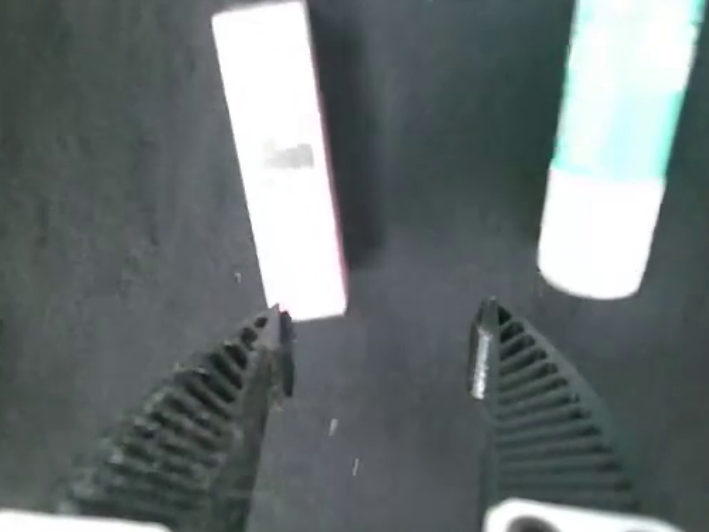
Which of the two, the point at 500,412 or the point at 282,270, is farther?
the point at 282,270

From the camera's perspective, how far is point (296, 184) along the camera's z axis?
0.406 ft

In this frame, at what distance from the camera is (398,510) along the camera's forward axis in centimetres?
18.0

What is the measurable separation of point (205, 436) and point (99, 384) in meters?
0.078

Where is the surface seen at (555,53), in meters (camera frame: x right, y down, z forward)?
(0.039, -0.041, 0.124)

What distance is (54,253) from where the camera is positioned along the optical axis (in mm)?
146

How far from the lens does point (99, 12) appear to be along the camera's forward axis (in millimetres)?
122

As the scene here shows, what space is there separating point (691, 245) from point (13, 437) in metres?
0.174

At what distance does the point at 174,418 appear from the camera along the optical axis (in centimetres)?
9.8

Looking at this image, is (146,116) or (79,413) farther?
(79,413)

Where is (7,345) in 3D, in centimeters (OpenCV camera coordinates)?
(-8.6, 2.0, 15.7)

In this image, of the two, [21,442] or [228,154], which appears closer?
[228,154]

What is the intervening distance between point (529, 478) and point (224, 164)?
0.086 m

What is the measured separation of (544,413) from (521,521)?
2.5cm

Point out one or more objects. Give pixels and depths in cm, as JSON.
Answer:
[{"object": "light blue pen", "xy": [617, 92], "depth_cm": 11.2}]

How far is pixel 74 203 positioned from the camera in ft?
0.459

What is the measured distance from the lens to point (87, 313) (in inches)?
6.01

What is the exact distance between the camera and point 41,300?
15.1 centimetres
